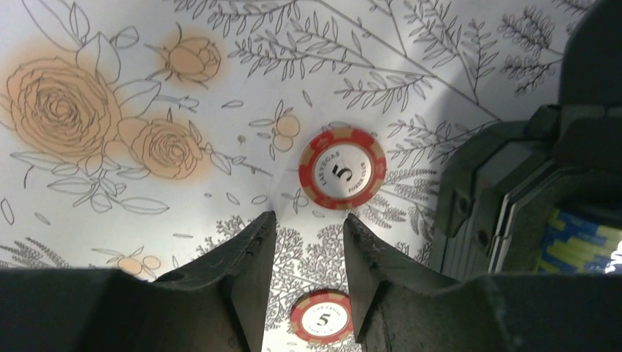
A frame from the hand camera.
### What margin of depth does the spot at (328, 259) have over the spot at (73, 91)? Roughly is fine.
About 4 cm

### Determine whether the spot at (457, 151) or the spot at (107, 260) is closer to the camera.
The spot at (457, 151)

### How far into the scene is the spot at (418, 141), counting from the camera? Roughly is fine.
About 14 cm

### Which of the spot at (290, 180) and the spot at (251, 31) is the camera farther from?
The spot at (290, 180)

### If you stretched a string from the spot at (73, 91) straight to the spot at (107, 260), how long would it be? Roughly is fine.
About 8 cm

